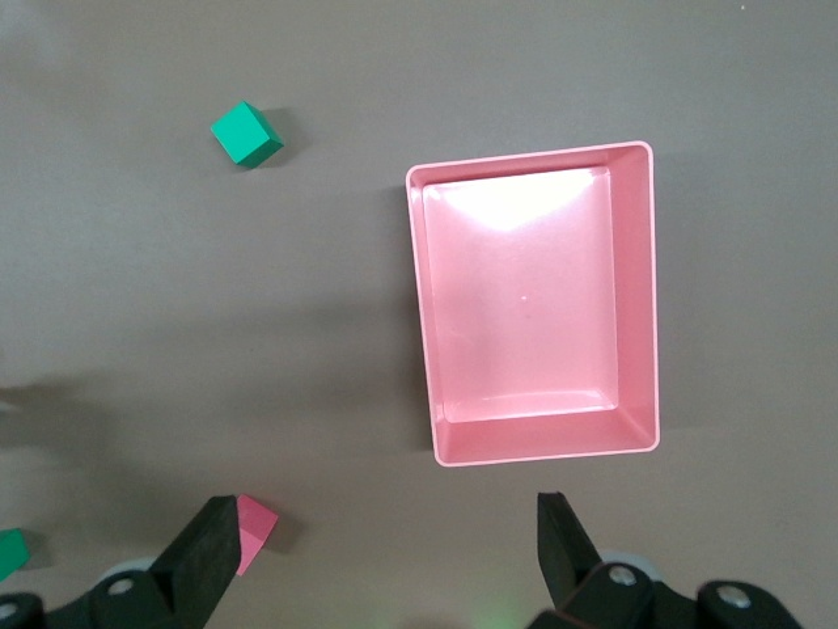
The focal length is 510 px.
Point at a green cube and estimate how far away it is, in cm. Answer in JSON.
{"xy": [249, 138], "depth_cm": 54.9}
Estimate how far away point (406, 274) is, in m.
0.621
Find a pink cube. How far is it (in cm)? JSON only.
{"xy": [257, 520], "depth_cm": 66.1}
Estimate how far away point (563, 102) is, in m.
0.574
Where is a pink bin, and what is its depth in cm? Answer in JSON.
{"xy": [533, 245], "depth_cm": 60.4}
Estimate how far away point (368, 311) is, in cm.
63.2
